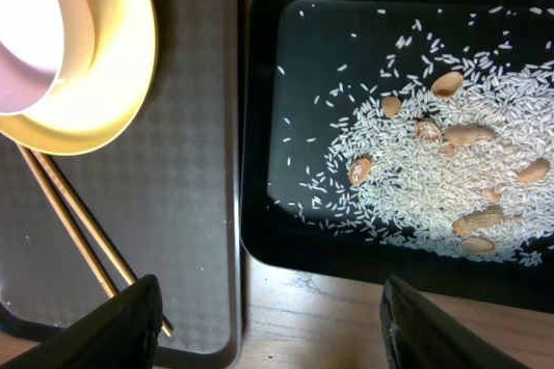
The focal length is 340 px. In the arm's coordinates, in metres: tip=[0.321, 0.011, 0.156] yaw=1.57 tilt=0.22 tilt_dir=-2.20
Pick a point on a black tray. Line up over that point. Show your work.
Black tray: pixel (306, 42)
Spot straight below the gripper: (307, 163)
Gap right in the picture ≈ -0.004 m
Gap up in the picture ≈ 0.084 m
Picture right, in the arm's axes = (cos(yaw), sin(yaw)) = (cos(1.57), sin(1.57)) = (0.001, 1.000)
Picture up, in the arm's axes = (-sin(yaw), cos(yaw)) = (-1.000, 0.001)
Move = gap right * picture right + gap up * picture up = -0.004 * (0.001, 1.000) + 0.084 * (-1.000, 0.001) = (-0.084, -0.004) m
Goal = tip + move = (0.321, 0.011) + (-0.084, -0.004) = (0.237, 0.007) m
Length of the move = sqrt((-0.084)^2 + (-0.004)^2) = 0.084 m
Lined up already (within 0.02 m)? 0.084 >= 0.02, so no
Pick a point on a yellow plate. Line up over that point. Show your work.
Yellow plate: pixel (73, 124)
Spot straight below the gripper: (307, 163)
Gap right in the picture ≈ -0.192 m
Gap up in the picture ≈ 0.024 m
Picture right, in the arm's axes = (cos(yaw), sin(yaw)) = (cos(1.57), sin(1.57)) = (0.001, 1.000)
Picture up, in the arm's axes = (-sin(yaw), cos(yaw)) = (-1.000, 0.001)
Move = gap right * picture right + gap up * picture up = -0.192 * (0.001, 1.000) + 0.024 * (-1.000, 0.001) = (-0.024, -0.192) m
Goal = tip + move = (0.321, 0.011) + (-0.024, -0.192) = (0.297, -0.181) m
Length of the move = sqrt((-0.024)^2 + (-0.192)^2) = 0.193 m
Lined up already (within 0.02 m)? 0.193 >= 0.02, so no
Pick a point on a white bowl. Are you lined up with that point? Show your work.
White bowl: pixel (15, 38)
Spot straight below the gripper: (307, 163)
Gap right in the picture ≈ -0.231 m
Gap up in the picture ≈ 0.090 m
Picture right, in the arm's axes = (cos(yaw), sin(yaw)) = (cos(1.57), sin(1.57)) = (0.001, 1.000)
Picture up, in the arm's axes = (-sin(yaw), cos(yaw)) = (-1.000, 0.001)
Move = gap right * picture right + gap up * picture up = -0.231 * (0.001, 1.000) + 0.090 * (-1.000, 0.001) = (-0.090, -0.231) m
Goal = tip + move = (0.321, 0.011) + (-0.090, -0.231) = (0.231, -0.220) m
Length of the move = sqrt((-0.090)^2 + (-0.231)^2) = 0.248 m
Lined up (within 0.02 m)? 0.248 >= 0.02, so no
